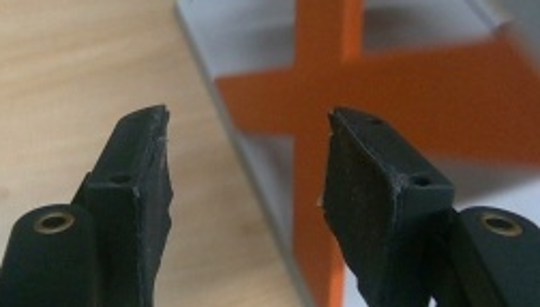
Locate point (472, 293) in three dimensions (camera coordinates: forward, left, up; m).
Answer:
(0.067, -0.027, -0.019)

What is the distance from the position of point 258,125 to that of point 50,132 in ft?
0.362

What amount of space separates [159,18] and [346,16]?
17.5cm

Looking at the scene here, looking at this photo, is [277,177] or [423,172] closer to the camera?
[423,172]

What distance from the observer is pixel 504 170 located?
299mm

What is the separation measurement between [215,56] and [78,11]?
3.68 inches

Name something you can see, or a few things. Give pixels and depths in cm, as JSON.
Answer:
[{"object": "orange leg", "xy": [320, 89], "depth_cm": 18.4}]

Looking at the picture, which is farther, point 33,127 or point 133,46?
point 133,46

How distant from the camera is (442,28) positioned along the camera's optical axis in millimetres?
358

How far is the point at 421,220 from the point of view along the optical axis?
7.9 cm

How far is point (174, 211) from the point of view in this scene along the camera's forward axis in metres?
0.234

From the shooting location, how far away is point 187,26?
28.9 centimetres

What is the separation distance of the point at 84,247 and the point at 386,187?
4.8 cm

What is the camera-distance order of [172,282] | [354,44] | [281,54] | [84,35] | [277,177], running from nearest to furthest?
[354,44], [172,282], [277,177], [84,35], [281,54]

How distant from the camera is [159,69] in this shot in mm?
275

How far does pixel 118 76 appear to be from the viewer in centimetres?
26.4

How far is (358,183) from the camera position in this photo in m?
0.091

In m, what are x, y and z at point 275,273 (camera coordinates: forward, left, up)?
(0.233, -0.002, -0.059)
